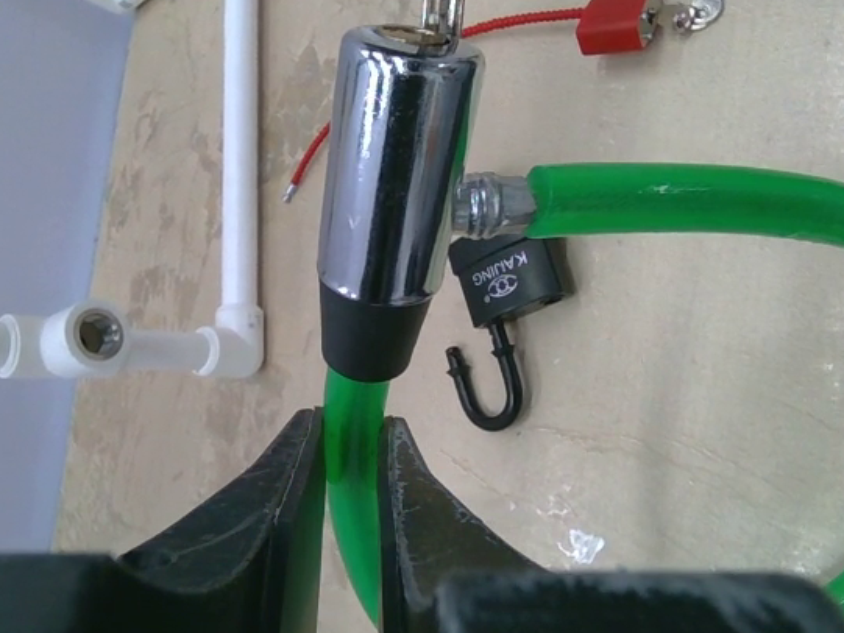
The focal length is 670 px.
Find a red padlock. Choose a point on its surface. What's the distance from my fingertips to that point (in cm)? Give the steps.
Where the fingertips would meet: at (351, 429), depth ≈ 14.8 cm
Red padlock: at (618, 21), depth ≈ 31.0 cm
Ahead = object depth − fingertip depth = 31.0 − 14.8 = 16.2 cm
Right of the fingertips ≈ 11.5 cm
Down from the fingertips ≈ -16.3 cm
Total distance = √(ahead² + right² + down²) = √(16.2² + 11.5² + (-16.3)²) = 25.7 cm
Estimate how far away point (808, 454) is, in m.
0.269
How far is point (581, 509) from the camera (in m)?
0.326
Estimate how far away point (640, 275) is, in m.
0.319
